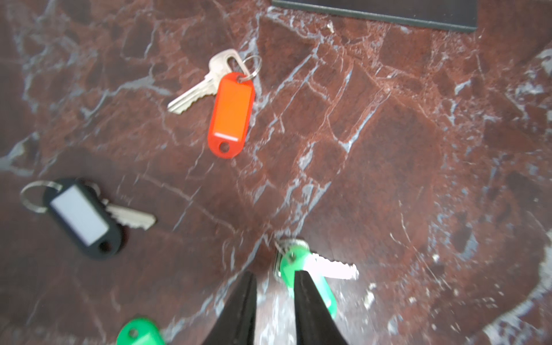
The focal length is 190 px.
Along the tool's up/down axis, how far is the orange-tagged key at (232,115) from the gripper's pointing line? -> 6 centimeters up.
How much reach is still needed along the approach axis to get level with the orange-tagged key at (232,115)? -> Approximately 6 centimeters.
Is the gripper currently to the right of the orange-tagged key at (232,115), so that it must move left? True or false? -> True.
